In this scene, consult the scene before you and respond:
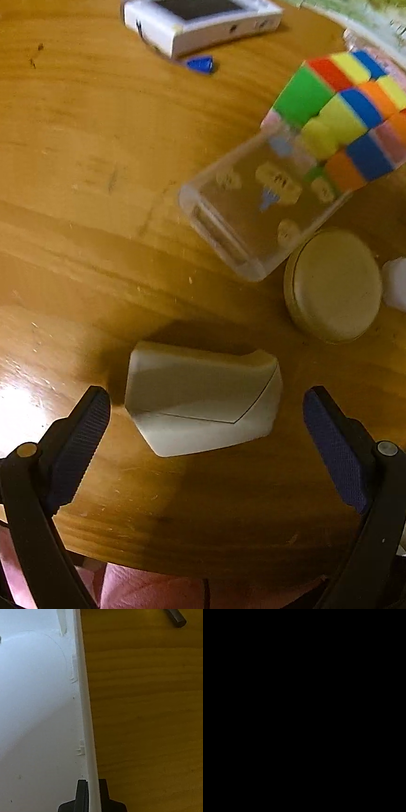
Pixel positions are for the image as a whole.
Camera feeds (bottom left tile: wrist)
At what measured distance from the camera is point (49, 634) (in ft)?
0.603

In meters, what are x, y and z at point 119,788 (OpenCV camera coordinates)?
(0.015, 0.061, 0.151)

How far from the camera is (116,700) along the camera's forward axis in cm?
17.5

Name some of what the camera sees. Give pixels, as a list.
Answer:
- white bin (84, 685)

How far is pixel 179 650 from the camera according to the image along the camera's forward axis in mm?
195

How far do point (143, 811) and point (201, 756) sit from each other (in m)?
0.070

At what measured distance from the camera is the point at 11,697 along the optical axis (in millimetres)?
164

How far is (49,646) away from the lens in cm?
18.0

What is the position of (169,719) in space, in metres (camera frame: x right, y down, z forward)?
(0.060, 0.007, 0.171)

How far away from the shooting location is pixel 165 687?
18.1 cm

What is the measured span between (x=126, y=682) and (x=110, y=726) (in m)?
0.044

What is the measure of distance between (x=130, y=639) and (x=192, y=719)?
3.89 inches

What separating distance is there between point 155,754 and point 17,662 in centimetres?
15.0

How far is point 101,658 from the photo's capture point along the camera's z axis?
189mm

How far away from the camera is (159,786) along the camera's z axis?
0.153 meters
